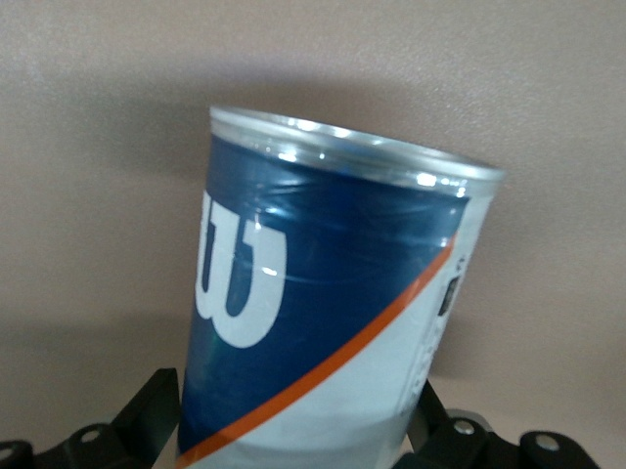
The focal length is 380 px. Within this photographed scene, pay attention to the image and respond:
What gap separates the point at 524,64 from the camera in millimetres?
121

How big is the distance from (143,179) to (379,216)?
94 mm

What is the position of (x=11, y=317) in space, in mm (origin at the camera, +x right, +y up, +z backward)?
(-132, -35, -163)

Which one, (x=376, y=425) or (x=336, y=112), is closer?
(x=376, y=425)

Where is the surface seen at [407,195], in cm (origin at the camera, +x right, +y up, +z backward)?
(2.2, 1.0, -9.3)

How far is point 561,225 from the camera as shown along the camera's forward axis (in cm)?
13.7

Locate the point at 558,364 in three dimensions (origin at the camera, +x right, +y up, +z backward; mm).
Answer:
(100, -53, -155)

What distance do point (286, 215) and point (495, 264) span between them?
92 millimetres

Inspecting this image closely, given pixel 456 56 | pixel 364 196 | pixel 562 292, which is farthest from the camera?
pixel 562 292

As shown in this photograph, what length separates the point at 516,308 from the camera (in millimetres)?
148

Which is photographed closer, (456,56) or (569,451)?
(569,451)

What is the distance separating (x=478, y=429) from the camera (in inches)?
4.03

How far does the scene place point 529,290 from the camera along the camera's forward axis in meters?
0.145

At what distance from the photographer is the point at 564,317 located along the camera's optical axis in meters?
0.148

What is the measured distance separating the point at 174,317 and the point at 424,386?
103mm

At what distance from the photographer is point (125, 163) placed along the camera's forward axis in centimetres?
13.9

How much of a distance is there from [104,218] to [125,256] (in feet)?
0.055

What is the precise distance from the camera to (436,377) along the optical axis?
16.1 centimetres

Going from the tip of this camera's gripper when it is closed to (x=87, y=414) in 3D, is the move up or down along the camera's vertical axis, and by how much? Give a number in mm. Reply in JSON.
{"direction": "down", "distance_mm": 25}

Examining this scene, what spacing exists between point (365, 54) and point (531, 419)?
16.5 cm

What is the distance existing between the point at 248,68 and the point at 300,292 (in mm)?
80

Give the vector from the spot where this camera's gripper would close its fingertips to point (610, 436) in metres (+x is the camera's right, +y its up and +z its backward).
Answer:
(0.139, -0.028, 0.000)

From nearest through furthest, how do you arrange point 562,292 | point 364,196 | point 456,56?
point 364,196
point 456,56
point 562,292

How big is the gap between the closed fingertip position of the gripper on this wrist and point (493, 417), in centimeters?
9.1

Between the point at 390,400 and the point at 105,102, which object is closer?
the point at 390,400

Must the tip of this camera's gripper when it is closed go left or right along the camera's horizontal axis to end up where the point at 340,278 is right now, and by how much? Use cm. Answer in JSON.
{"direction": "right", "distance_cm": 1.7}

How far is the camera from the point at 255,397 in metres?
0.101
